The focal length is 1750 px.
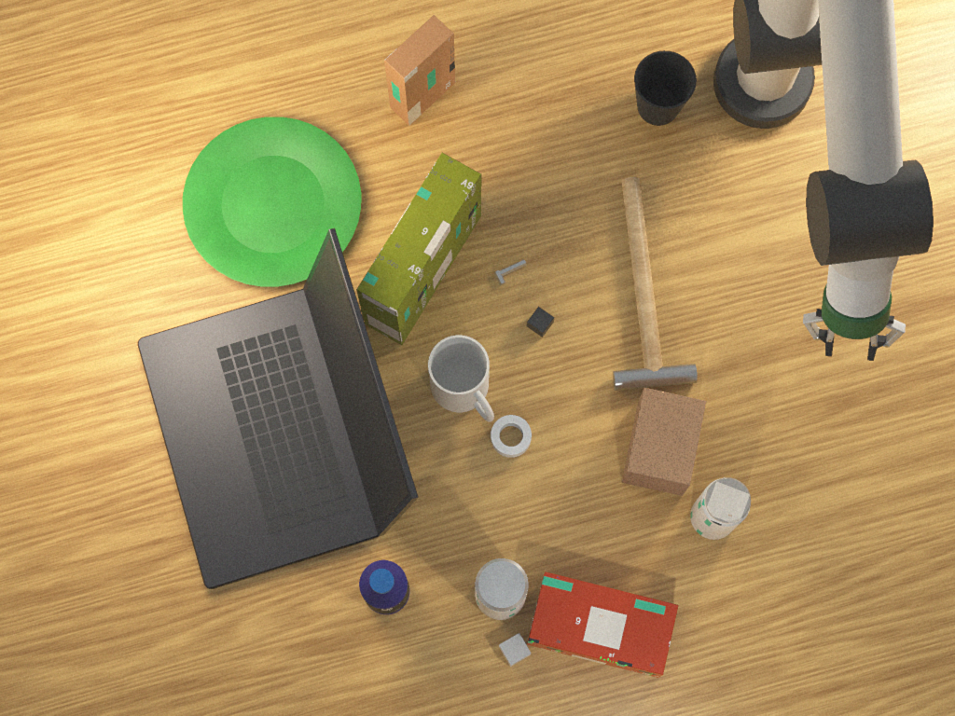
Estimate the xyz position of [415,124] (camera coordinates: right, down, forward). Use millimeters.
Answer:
(-87, -326, 2441)

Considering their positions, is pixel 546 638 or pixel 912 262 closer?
pixel 546 638

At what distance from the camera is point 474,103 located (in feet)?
8.034

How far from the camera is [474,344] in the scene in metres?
2.266

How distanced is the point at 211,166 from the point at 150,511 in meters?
0.483

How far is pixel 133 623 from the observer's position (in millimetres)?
2277

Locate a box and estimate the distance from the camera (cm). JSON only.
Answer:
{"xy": [602, 625], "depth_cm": 221.5}

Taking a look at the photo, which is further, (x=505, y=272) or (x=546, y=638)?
(x=505, y=272)

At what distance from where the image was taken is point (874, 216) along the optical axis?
1.879 metres

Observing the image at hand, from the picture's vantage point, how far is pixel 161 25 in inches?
97.49

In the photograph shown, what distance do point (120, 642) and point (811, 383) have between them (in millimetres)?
977

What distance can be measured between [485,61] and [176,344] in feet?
1.927

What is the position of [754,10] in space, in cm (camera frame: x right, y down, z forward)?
(35.3, -44.3, 222.7)

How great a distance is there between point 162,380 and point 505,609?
56.5 centimetres

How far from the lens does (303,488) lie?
2306 millimetres

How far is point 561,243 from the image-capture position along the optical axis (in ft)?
7.875

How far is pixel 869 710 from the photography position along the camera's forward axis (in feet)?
7.387
